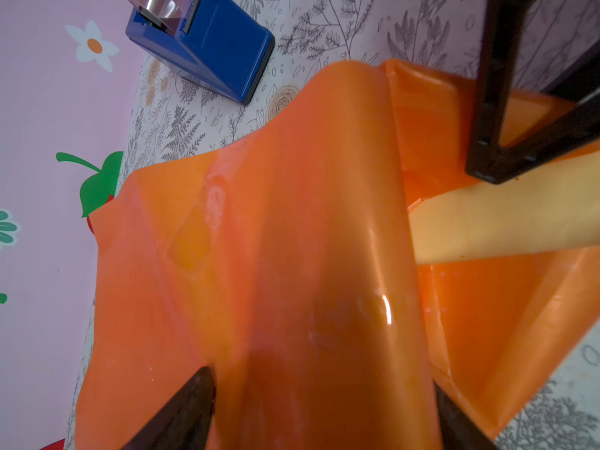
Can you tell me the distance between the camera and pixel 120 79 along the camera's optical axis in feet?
1.423

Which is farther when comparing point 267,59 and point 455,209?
point 267,59

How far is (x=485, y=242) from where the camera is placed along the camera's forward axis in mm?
104

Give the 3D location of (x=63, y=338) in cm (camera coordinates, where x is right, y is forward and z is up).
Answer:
(-35.1, 39.1, -15.9)

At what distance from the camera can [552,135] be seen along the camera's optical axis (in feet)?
0.229

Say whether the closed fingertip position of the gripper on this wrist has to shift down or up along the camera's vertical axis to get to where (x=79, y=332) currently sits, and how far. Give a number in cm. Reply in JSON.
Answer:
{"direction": "down", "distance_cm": 10.1}

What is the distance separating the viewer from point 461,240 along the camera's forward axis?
0.109m

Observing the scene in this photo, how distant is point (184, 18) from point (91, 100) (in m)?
0.326

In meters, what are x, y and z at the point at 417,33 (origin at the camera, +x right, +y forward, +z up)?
(0.069, 0.148, 0.105)

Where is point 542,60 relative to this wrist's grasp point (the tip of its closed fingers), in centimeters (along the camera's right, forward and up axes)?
(10.3, 1.5, 12.2)

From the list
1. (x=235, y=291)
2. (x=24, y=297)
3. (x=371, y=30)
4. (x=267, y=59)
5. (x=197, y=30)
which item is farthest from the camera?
(x=24, y=297)

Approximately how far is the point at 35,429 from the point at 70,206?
297 mm

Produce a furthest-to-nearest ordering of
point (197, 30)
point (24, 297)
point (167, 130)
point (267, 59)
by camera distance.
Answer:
point (24, 297) → point (167, 130) → point (267, 59) → point (197, 30)

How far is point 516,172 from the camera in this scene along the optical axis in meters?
0.084

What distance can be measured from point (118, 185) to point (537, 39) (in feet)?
1.598

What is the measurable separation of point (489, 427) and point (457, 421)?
45mm

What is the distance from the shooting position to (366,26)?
0.171 m

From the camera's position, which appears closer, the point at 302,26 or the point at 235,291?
the point at 235,291

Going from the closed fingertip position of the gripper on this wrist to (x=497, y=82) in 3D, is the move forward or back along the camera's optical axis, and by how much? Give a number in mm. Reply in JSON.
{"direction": "back", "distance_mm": 24}

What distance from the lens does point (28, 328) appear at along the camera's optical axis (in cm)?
36.5

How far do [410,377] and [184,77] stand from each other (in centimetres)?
36.6

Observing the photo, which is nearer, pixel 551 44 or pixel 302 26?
pixel 551 44

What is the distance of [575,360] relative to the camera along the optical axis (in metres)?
0.087

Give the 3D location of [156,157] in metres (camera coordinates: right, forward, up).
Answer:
(-0.183, 0.340, 0.081)

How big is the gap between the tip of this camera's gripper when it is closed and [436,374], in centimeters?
5.2

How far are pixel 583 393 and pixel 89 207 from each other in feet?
1.785

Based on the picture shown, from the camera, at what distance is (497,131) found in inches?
3.04
